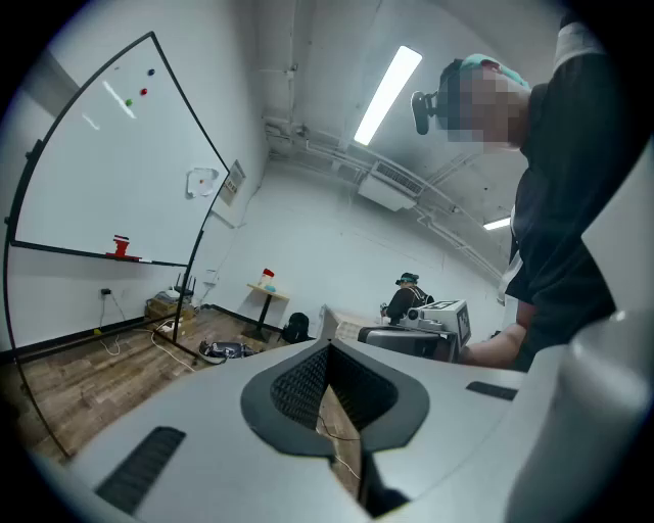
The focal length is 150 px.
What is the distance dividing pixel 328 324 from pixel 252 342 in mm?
1094

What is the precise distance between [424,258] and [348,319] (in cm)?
253.5

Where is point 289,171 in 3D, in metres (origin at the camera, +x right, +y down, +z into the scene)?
(-0.746, -1.824, 2.761)

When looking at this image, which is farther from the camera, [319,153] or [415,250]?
[415,250]

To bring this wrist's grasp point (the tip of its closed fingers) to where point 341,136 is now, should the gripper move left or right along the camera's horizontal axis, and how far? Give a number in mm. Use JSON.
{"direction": "right", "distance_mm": 201}

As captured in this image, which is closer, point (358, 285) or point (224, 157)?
point (224, 157)

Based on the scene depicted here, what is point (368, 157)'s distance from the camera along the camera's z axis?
7.371 feet

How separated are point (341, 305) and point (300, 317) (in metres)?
0.77

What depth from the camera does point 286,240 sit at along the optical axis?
2663 mm

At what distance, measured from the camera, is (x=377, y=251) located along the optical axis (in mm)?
2987

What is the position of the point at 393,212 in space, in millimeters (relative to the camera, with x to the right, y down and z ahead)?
(1454, -1084, 3125)

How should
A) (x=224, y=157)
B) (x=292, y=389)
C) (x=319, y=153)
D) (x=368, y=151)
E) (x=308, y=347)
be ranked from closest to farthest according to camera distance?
(x=292, y=389)
(x=308, y=347)
(x=224, y=157)
(x=368, y=151)
(x=319, y=153)

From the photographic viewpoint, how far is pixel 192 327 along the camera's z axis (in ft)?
4.81

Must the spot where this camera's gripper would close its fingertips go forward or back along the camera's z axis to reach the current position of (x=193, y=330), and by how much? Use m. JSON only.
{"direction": "forward", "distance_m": 1.354}

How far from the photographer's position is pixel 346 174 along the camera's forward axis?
282.3 centimetres

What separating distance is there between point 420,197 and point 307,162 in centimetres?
239.8

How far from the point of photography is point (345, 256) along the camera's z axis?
9.353 feet

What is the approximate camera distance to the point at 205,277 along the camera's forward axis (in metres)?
2.05

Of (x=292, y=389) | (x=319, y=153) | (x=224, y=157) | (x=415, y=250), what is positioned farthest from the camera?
(x=415, y=250)

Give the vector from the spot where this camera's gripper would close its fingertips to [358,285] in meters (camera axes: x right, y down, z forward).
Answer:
(0.574, 0.381, 2.741)

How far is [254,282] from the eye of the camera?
8.224 feet

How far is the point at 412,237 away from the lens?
3.18 meters

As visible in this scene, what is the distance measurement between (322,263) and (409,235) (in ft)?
6.73

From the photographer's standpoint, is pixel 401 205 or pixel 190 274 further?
pixel 401 205

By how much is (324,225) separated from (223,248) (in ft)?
6.05

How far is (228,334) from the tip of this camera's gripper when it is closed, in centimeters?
236.7

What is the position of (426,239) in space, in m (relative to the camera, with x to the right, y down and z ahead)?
(2.353, -0.547, 3.268)
